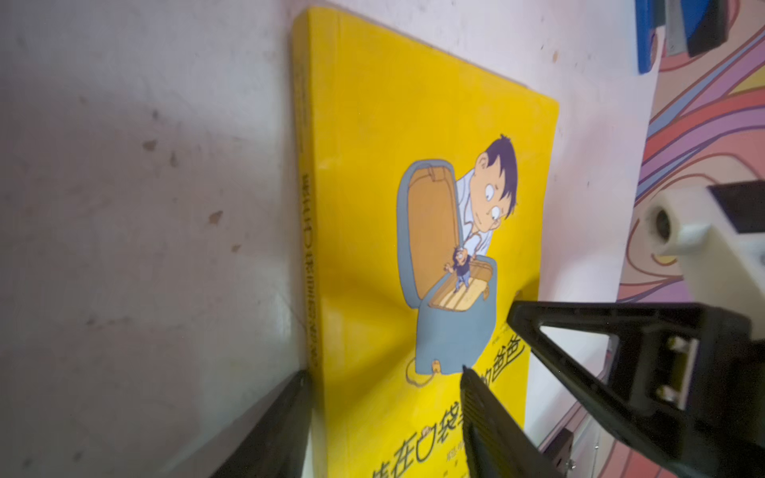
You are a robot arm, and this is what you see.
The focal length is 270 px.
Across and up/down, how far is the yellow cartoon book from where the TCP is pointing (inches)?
0.6 in to the right; 2.9 in up
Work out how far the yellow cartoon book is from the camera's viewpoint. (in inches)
3.8 in
